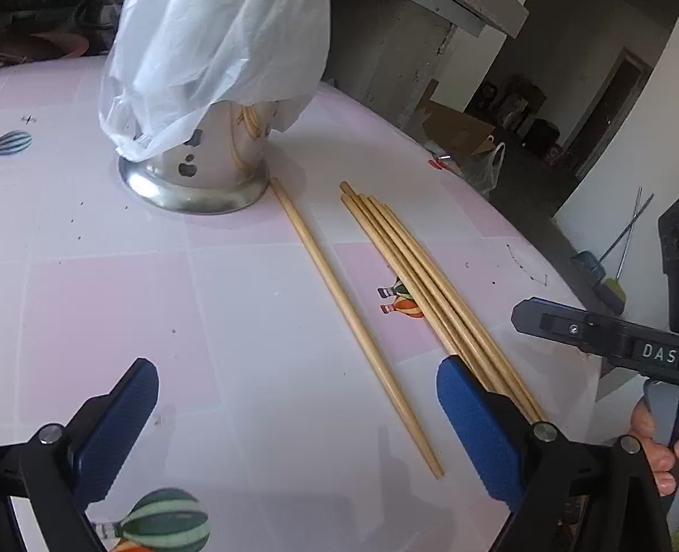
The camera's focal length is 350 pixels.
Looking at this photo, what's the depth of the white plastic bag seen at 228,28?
12.5 cm
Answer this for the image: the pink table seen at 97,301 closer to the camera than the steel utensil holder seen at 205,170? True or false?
true
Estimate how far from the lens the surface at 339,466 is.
14.9 cm
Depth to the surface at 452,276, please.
28.8 cm
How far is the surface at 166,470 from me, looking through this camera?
11.5 cm
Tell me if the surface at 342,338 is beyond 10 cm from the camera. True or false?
true
